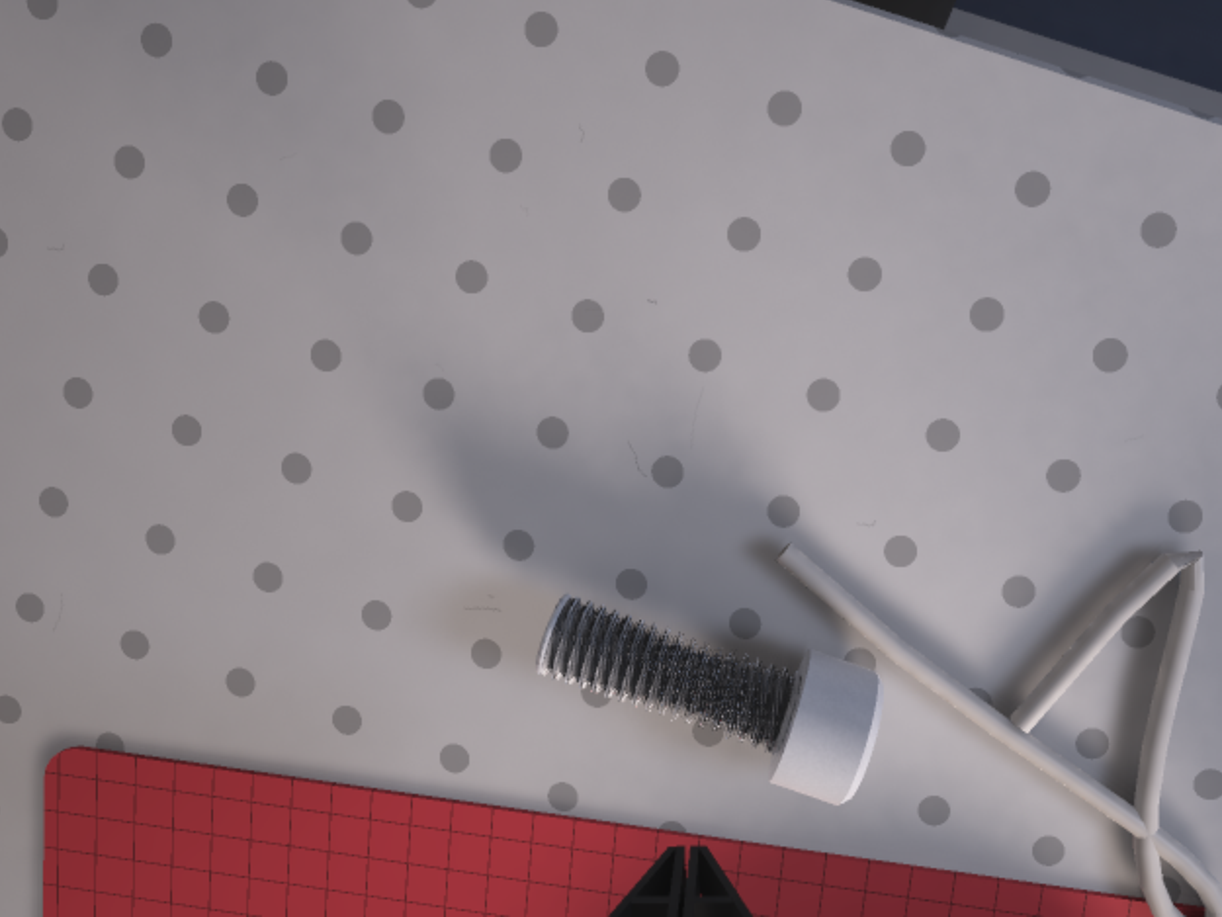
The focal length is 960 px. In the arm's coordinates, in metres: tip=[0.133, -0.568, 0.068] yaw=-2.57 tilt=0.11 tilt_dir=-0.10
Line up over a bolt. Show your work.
Bolt: pixel (781, 710)
Going straight down, the gripper lands at: (723, 723)
Offset right in the image ≈ 0.016 m
Offset up in the image ≈ 0.014 m
Image right, in the arm's axes = (cos(yaw), sin(yaw)) = (cos(-2.57), sin(-2.57)) = (-0.841, -0.541)
Image up, in the arm's axes = (-sin(yaw), cos(yaw)) = (0.541, -0.841)
Move = offset right · image right + offset up · image up = 0.016 · (-0.841, -0.541) + 0.014 · (0.541, -0.841) = (-0.006, -0.020) m
Target = tip + move = (0.133, -0.568) + (-0.006, -0.020) = (0.127, -0.588) m
Distance to move = √((-0.006)² + (-0.020)²) = 0.021 m
Lined up to begin with (within 0.02 m)? 0.021 ≥ 0.02, so no
